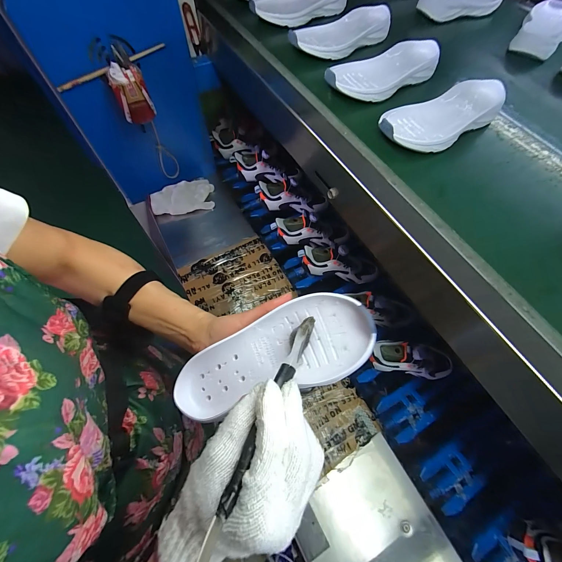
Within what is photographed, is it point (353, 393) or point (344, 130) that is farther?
point (353, 393)

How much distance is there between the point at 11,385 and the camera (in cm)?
16.6

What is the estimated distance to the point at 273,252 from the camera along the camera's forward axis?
805 mm

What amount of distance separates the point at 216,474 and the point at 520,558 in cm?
67.1

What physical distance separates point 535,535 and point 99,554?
0.690 meters

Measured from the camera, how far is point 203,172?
88.0 cm

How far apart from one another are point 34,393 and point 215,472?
0.131m

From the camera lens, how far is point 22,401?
17.0cm

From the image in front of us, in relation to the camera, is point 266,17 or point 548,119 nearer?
point 548,119

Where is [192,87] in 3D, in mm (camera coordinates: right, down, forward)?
(-209, -458, 651)

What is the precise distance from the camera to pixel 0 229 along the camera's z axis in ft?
0.739

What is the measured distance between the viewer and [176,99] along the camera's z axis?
682 millimetres

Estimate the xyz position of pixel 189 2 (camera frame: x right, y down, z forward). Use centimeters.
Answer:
(-18.7, -56.7, 56.1)

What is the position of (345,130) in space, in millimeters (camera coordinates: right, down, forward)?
(97, -228, 416)

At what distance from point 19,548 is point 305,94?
0.573 metres

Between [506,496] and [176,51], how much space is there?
116.0 centimetres

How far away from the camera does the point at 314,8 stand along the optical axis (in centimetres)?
55.3

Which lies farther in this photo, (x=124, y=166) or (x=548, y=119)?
(x=124, y=166)

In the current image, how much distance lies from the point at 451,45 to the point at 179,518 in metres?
0.940

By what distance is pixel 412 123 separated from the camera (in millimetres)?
407

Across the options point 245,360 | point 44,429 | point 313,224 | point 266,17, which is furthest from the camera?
point 313,224

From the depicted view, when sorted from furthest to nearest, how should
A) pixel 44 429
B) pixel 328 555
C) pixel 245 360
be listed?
pixel 328 555
pixel 245 360
pixel 44 429

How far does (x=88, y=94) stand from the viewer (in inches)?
22.66
